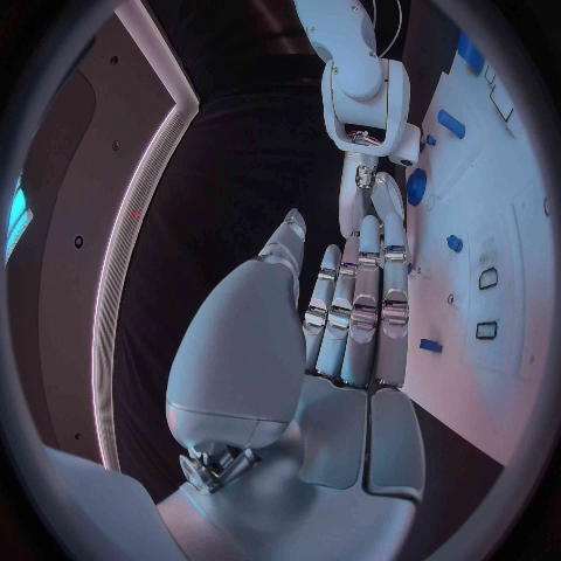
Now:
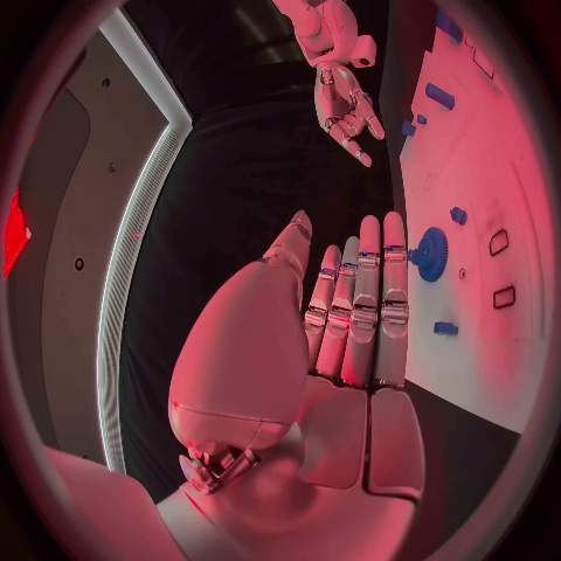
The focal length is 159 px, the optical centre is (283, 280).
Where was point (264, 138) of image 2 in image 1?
[271, 129]
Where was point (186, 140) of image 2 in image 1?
[192, 123]
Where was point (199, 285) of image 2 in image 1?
[197, 271]
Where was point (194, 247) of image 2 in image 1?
[194, 232]
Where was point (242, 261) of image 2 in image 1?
[240, 252]
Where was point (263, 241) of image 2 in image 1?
[263, 232]
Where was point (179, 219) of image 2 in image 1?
[180, 202]
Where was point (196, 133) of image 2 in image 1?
[202, 117]
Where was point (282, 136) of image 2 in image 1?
[289, 128]
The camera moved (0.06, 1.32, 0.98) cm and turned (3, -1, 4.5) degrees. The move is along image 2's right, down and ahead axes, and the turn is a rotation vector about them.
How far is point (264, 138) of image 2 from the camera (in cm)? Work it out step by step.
In image 1: (271, 129)
Lens distortion: too large to triangulate
Depth ≈ 81.6 cm
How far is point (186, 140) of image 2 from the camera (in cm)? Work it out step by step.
In image 1: (192, 123)
Lens distortion: too large to triangulate
Depth ≈ 113.7 cm
